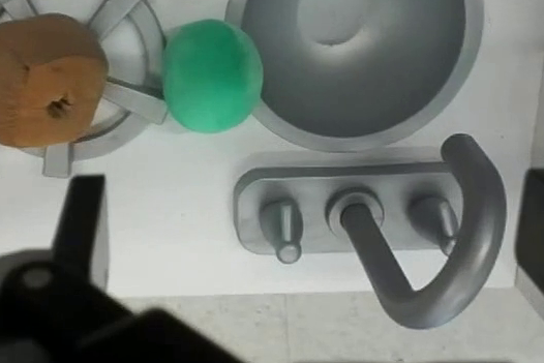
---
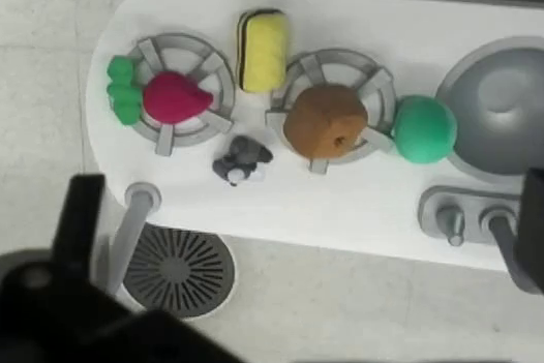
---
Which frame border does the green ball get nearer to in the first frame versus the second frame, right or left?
Left.
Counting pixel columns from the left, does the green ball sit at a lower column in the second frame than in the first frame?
No.
